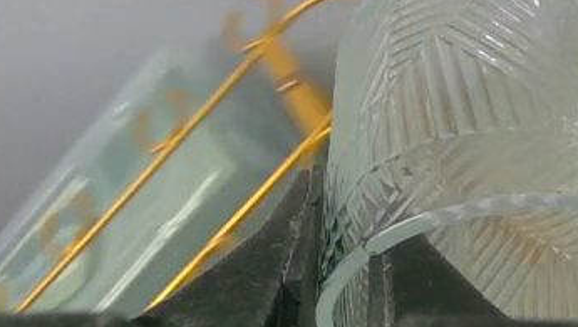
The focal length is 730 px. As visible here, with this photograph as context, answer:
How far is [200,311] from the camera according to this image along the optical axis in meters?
0.082

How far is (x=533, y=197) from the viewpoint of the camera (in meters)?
0.099

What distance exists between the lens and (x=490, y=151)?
0.105 meters

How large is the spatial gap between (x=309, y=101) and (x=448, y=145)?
22.3cm

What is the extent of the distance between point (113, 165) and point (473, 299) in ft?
1.936

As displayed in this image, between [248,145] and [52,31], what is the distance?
9.21 inches

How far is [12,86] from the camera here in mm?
769

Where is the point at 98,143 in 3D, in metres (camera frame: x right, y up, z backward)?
(-0.167, 0.019, -0.673)

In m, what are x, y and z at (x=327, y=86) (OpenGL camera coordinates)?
(0.042, 0.082, -0.766)

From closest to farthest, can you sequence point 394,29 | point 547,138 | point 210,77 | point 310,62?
1. point 547,138
2. point 394,29
3. point 210,77
4. point 310,62

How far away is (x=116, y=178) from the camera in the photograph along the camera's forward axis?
63.7cm

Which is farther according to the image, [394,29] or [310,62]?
[310,62]

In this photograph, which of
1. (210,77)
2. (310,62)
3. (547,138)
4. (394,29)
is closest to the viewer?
(547,138)

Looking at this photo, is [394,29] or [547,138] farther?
[394,29]

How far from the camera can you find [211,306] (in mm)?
83

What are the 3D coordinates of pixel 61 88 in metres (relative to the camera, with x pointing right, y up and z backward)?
(-0.230, 0.078, -0.771)

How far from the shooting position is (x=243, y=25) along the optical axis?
2.275ft

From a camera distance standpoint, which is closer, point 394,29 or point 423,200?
point 423,200

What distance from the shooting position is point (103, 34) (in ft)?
2.299

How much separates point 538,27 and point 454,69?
0.017 meters

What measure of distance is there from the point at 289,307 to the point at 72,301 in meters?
0.557

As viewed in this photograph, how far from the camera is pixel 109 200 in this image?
2.057 ft
